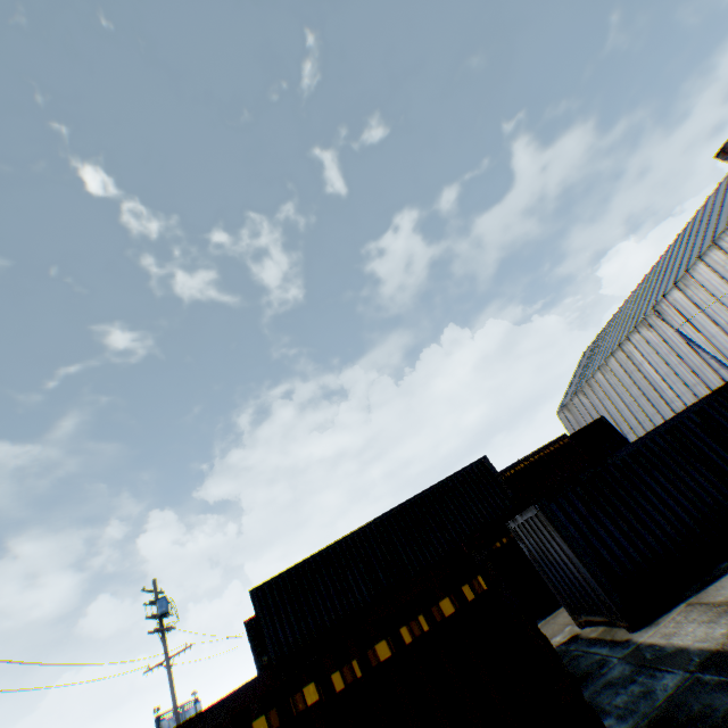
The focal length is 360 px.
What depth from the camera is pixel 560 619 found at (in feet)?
38.0

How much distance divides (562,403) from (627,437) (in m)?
11.2

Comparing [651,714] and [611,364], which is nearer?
[651,714]

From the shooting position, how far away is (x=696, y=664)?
18.4 ft

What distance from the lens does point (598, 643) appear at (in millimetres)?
8344

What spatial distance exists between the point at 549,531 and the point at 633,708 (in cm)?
393

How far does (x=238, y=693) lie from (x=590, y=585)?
835 centimetres

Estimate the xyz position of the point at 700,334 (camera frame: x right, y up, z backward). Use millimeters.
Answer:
(27761, 2396, -30062)

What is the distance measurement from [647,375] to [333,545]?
36055mm

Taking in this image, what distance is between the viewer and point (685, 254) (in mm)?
32781

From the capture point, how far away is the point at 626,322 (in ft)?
132

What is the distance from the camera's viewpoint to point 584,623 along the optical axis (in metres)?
9.70

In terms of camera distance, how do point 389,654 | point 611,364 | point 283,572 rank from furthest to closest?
1. point 611,364
2. point 283,572
3. point 389,654

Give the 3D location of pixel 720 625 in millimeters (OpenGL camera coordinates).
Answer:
(6077, -4449, -6203)

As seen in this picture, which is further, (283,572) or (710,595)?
(283,572)

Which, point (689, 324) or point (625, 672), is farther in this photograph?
point (689, 324)

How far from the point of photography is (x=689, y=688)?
5223 millimetres

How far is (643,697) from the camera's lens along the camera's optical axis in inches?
222

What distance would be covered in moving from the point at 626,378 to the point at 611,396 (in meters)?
3.35

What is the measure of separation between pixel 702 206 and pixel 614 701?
47.0 meters

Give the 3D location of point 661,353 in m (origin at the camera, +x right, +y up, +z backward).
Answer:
(27.71, 1.01, -33.91)

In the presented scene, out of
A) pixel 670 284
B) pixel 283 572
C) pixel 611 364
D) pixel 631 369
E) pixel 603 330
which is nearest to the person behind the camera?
pixel 283 572

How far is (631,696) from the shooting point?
230 inches
